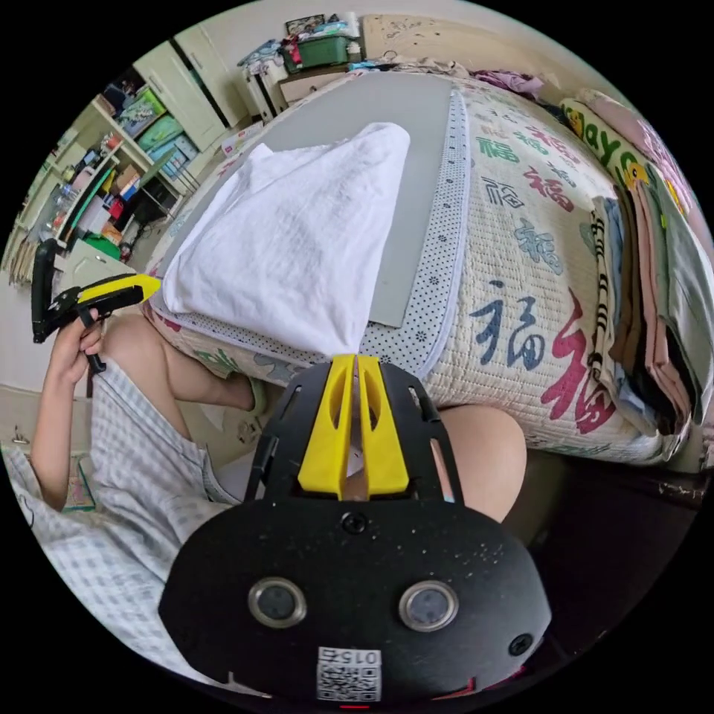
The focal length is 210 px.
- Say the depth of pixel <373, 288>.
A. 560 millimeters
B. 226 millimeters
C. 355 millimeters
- B
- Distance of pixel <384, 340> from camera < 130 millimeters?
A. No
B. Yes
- A
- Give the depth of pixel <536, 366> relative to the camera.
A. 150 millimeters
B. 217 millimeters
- B
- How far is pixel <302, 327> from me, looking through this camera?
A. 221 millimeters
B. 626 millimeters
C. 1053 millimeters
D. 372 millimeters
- A
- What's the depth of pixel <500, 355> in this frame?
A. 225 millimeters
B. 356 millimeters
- A
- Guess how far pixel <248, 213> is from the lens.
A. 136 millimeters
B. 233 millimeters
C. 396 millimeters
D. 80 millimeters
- B
